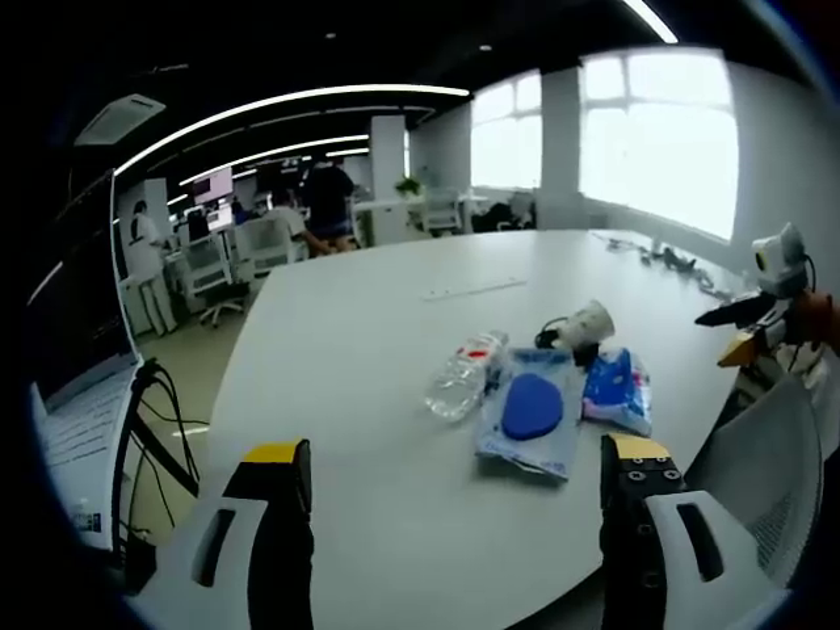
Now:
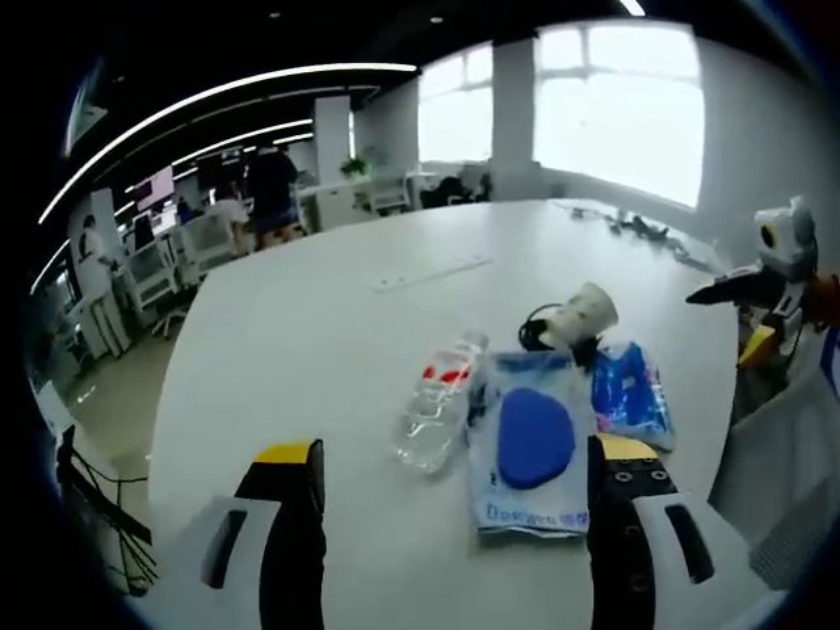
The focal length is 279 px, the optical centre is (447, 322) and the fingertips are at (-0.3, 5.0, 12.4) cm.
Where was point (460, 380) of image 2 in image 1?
[482, 358]
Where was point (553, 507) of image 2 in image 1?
[538, 455]
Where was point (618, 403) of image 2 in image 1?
[605, 394]
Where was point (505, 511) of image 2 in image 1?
[500, 448]
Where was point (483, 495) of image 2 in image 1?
[486, 435]
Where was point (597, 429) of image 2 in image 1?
[582, 407]
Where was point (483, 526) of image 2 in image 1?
[481, 452]
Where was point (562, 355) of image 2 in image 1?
[563, 353]
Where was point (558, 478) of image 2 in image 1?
[546, 437]
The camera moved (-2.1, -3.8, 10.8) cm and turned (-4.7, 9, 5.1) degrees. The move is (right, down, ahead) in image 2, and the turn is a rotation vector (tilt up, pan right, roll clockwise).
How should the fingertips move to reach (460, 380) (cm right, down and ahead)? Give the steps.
Match in image 1: (482, 358)
Lens distortion: small
Corrected for the turn = (482, 358) rotated by (4.7, -9, -5.1) degrees = (440, 333)
Parallax in y = 333 - 380 = -47 px
Pixels from centre = 333 - 322 = 11 px
Depth = (focal length * move down - pixels from centre * move ahead) / parallax = (279 * (-3.8) - 11 * 10.8) / (-47) = (-1060.2 - 118.8) / (-47) = -1179 / (-47) = 25.1 cm
Right of the camera = (x - centre x) * depth / focal length = (460 - 447) * 25.1 / 279 = 1.2 cm
Down from the camera = (y - centre y) * depth / focal length = (380 - 322) * 25.1 / 279 = 5.2 cm
Offset = (right, down, depth) - fingertips = (1.2, 5.2, 25.1) - (-0.3, 5.0, 12.4) = (1.5, 0.2, 12.7) cm
If I closed now, would that point be between the fingertips? no
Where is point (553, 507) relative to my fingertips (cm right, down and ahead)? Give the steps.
Match in image 1: (538, 455)
Lens distortion: too large to triangulate
Depth ~ 18.0 cm
Right of the camera ~ 8.7 cm
Down from the camera ~ 15.1 cm
Offset = (right, down, depth) - fingertips = (8.7, 15.1, 18.0) - (-0.3, 5.0, 12.4) = (9.0, 10.1, 5.6) cm
If I closed now, would that point be between the fingertips? no
